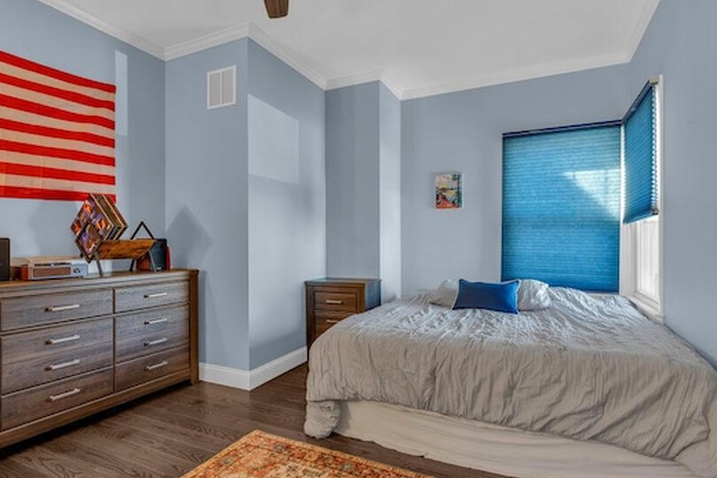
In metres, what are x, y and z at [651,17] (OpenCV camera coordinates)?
(1.97, -1.50, 2.90)

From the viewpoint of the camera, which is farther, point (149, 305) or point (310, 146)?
point (310, 146)

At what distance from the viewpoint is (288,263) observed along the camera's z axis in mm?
3559

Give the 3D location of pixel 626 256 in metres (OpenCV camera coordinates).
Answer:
(2.28, 0.16, 3.60)

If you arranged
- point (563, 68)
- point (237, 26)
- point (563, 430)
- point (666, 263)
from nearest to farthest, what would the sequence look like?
point (563, 430) < point (666, 263) < point (237, 26) < point (563, 68)

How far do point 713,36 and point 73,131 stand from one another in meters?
3.63

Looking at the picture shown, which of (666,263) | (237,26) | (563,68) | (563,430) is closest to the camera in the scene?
(563,430)

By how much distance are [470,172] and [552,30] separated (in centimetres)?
136

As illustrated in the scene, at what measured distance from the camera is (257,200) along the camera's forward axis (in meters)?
3.16

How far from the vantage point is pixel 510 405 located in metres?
1.94

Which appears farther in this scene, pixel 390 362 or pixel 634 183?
pixel 634 183

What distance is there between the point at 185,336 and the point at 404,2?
9.39ft

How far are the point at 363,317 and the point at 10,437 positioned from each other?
6.51 ft

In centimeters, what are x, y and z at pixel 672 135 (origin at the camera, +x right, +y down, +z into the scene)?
(182, -60, 248)

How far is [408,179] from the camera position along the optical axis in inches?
174

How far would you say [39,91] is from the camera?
255 cm

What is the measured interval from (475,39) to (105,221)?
9.96 feet

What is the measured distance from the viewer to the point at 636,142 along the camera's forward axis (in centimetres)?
319

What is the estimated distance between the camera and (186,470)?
1.94 metres

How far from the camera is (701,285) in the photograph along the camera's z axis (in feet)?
6.74

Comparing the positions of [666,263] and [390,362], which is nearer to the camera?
[390,362]

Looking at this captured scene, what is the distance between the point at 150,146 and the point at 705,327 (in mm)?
3733

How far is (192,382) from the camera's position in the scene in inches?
122
